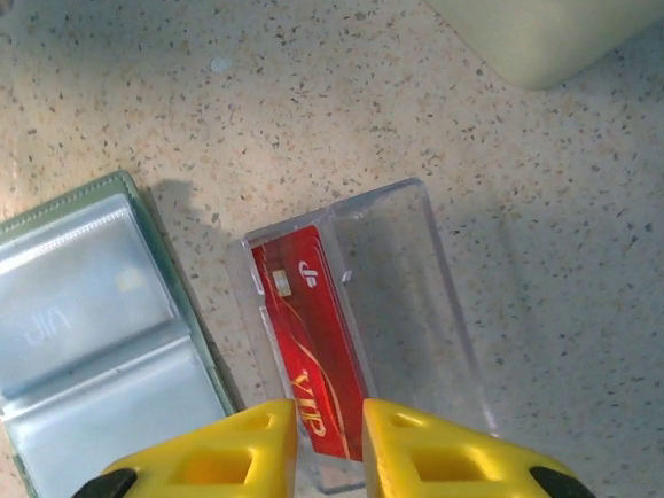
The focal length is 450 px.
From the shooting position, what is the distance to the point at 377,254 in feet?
0.698

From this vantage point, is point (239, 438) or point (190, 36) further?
point (190, 36)

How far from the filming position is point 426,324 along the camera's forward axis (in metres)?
0.213

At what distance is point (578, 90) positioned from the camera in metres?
0.216

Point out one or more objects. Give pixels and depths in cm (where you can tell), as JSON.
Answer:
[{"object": "red card", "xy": [304, 331], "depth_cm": 17.7}, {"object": "clear stand", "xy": [401, 273]}]

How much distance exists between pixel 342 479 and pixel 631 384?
0.145 metres

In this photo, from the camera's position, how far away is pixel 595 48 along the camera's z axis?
176 mm

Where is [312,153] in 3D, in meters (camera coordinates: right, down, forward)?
(-0.009, -0.045, 0.213)

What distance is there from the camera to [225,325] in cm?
21.1

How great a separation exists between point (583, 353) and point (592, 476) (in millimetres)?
59

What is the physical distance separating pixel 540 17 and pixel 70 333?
0.767 ft

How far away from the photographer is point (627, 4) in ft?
0.469

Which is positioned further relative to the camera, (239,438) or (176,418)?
(176,418)

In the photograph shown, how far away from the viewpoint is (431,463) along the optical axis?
0.071m

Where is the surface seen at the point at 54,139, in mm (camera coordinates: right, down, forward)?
(-132, -52, 210)

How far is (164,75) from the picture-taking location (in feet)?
0.694

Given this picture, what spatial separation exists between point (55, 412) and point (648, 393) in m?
0.279
